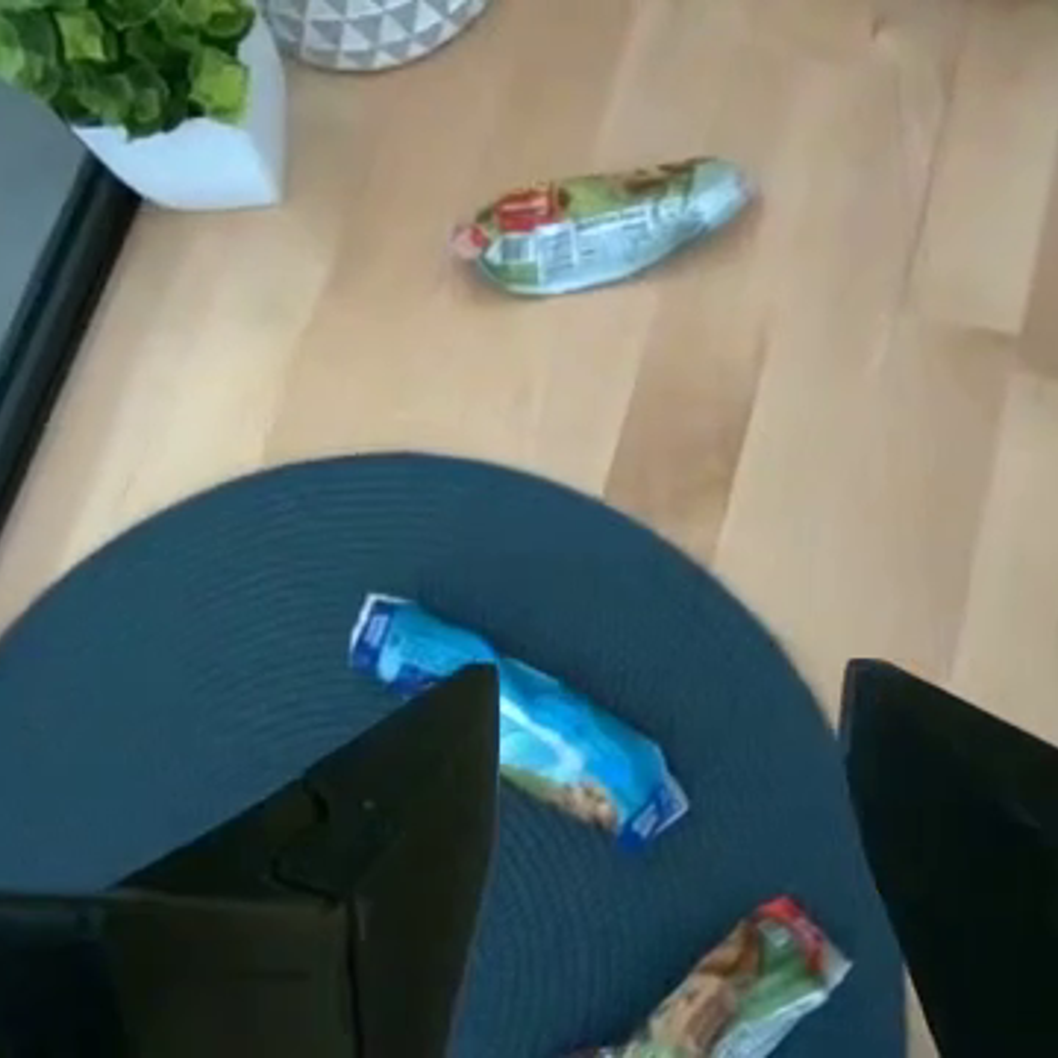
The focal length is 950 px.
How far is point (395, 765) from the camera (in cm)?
7.7
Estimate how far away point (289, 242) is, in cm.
41.8
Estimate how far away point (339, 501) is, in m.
0.381
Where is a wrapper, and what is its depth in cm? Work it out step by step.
Position in the image: (583, 762)
Edges: (357, 620), (673, 818)
Span in pixels = √((673 - 357)² + (818 - 620)²) = 373 px
Actual span ≈ 13.0 cm
Depth = focal length × actual span / span in pixels = 950 × 13.0 / 373 = 33.1 cm
